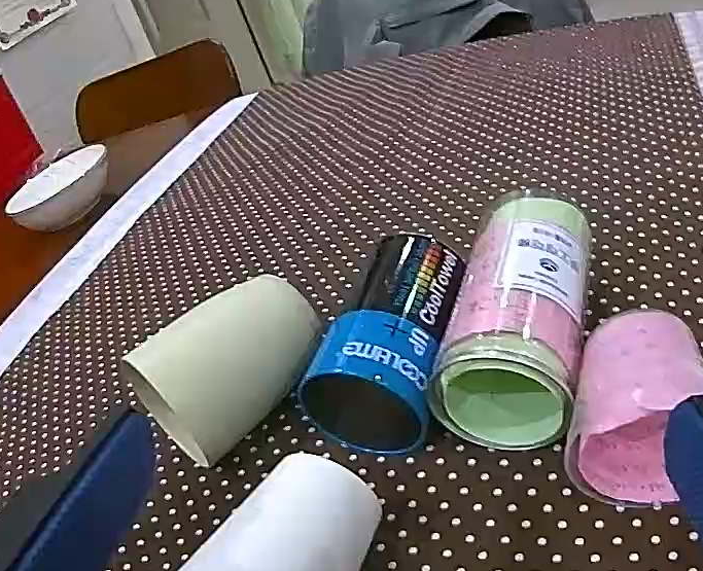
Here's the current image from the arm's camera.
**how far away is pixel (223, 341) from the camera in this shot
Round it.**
34 cm

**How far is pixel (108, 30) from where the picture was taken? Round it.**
157 cm

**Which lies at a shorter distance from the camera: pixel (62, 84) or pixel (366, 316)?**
pixel (366, 316)

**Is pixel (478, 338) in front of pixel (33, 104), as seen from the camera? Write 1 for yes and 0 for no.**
1

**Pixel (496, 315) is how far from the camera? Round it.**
28 cm

